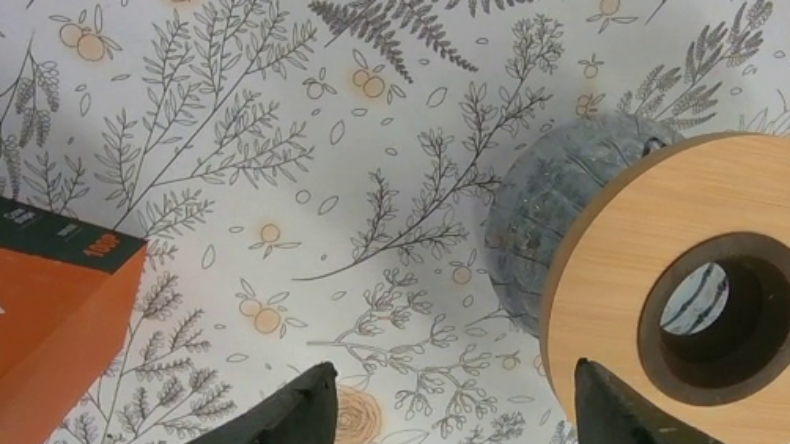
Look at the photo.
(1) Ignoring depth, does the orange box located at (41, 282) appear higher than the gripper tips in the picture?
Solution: yes
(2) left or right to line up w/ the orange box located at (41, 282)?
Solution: left
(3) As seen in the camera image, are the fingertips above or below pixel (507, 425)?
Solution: above
